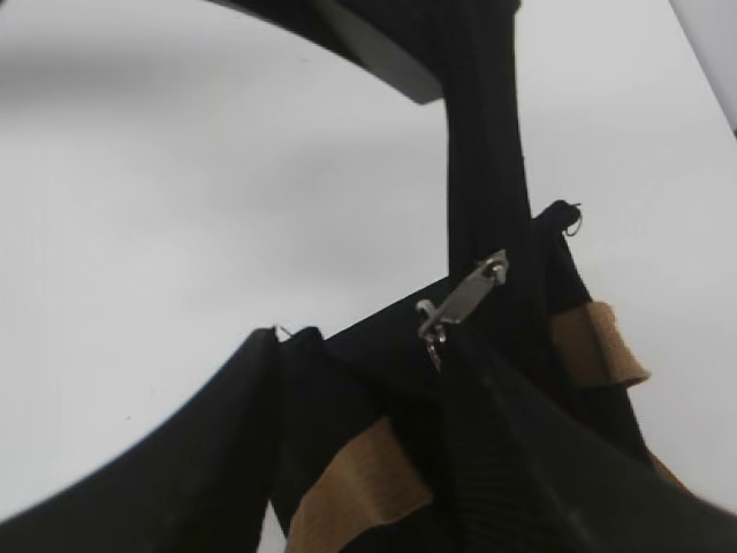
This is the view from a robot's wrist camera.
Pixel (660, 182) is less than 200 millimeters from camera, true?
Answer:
no
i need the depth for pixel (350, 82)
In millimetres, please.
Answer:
429
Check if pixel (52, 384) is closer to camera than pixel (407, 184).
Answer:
yes
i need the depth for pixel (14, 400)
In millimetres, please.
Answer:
331
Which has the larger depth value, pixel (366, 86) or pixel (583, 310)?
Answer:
pixel (366, 86)
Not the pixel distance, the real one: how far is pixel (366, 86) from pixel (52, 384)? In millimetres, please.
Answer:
290
